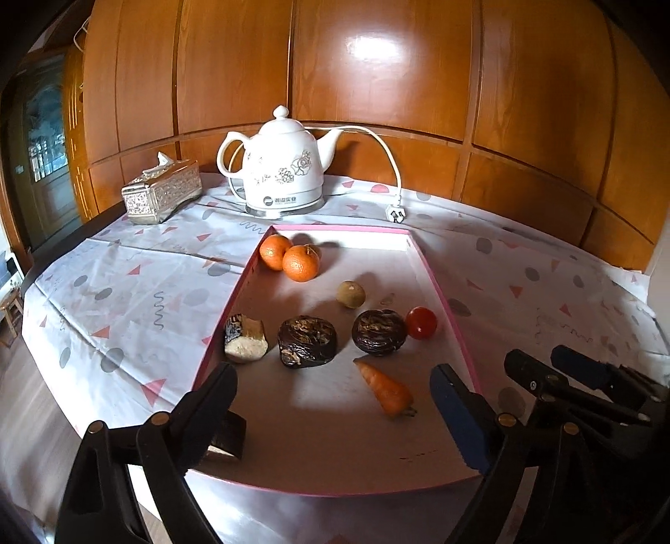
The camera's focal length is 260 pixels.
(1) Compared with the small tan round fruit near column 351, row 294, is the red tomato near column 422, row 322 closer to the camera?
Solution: Yes
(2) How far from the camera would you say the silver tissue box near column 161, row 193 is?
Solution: ~40.7 centimeters
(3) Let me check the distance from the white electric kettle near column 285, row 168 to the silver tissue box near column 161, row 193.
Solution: ~27.2 centimeters
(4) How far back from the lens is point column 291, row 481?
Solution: ~12.0 centimeters
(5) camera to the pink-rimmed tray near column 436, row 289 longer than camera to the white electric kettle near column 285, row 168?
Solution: No
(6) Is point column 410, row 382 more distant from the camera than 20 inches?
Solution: No
